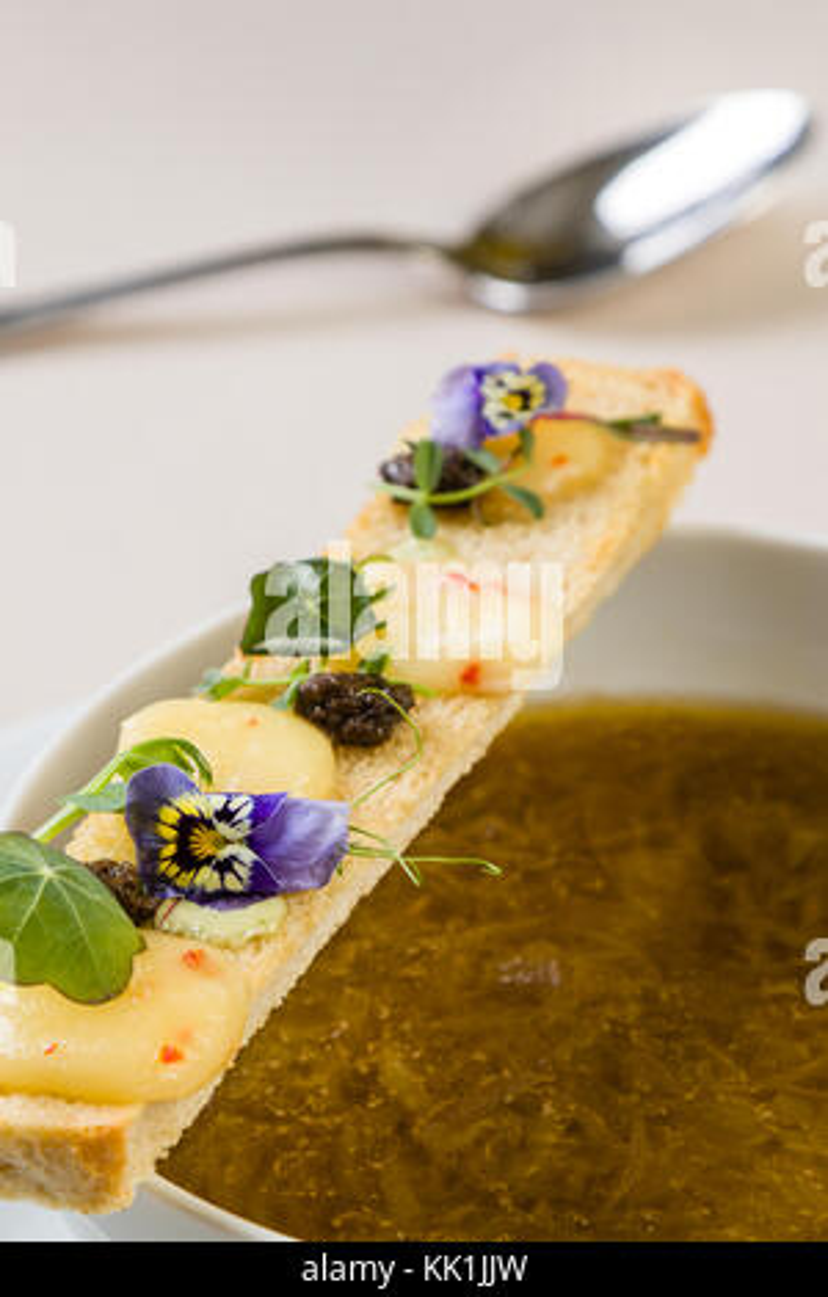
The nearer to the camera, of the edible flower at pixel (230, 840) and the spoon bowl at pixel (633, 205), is the edible flower.
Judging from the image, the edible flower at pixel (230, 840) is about 2.1 centimetres long.
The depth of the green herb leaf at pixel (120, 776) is 30.9 centimetres.
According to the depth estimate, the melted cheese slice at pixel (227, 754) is 31.2 centimetres from the camera.
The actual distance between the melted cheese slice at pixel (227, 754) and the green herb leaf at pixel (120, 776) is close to 1.1 centimetres.
